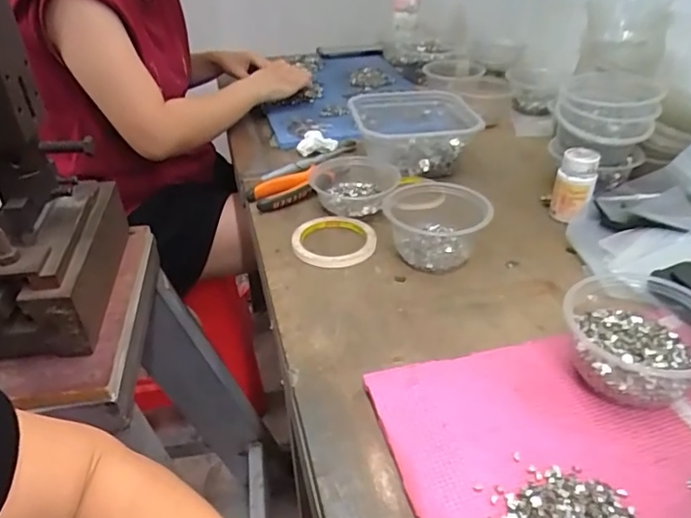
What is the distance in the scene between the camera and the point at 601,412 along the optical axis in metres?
0.418

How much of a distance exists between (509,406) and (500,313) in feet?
0.396

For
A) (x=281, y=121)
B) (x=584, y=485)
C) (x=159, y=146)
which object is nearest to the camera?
(x=584, y=485)

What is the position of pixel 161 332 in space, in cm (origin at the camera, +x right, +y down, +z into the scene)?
(-27.6, 11.0, 80.6)

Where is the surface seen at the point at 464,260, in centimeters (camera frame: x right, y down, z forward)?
(12.9, 0.1, 58.5)

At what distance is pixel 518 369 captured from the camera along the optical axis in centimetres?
45.3

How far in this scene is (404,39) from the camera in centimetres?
123.0

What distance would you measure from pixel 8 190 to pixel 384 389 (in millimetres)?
409

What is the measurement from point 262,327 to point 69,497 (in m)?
1.280

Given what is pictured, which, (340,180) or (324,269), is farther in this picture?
(340,180)

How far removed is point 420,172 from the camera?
0.747m

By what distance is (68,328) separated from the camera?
0.513 metres

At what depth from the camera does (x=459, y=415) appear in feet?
1.361

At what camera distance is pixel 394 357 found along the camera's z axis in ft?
1.562

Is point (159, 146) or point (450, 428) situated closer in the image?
point (450, 428)

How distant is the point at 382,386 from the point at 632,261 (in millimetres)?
321

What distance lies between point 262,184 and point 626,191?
464 mm

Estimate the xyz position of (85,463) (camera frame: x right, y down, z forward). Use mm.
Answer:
(-151, 119, 313)

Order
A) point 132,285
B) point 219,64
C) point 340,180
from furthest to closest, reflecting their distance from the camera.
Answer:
point 219,64 > point 340,180 > point 132,285

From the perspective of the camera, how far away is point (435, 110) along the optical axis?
0.843 metres

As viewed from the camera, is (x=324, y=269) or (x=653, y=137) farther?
(x=653, y=137)

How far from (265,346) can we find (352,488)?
1.052 m

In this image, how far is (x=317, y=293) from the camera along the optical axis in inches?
22.03
